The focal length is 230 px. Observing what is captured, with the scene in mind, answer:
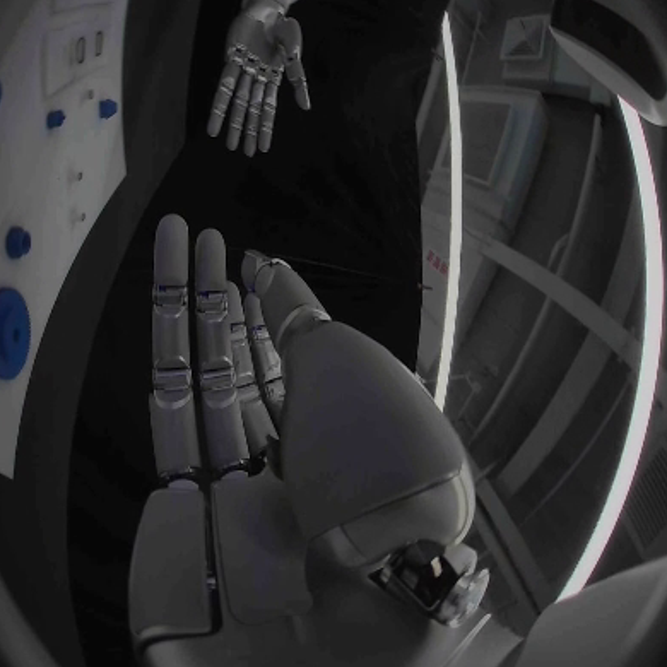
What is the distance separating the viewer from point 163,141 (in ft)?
1.130

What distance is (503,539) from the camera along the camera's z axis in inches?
61.79

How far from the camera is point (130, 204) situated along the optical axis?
0.906 ft

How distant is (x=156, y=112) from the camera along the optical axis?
274mm

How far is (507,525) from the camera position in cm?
157.6
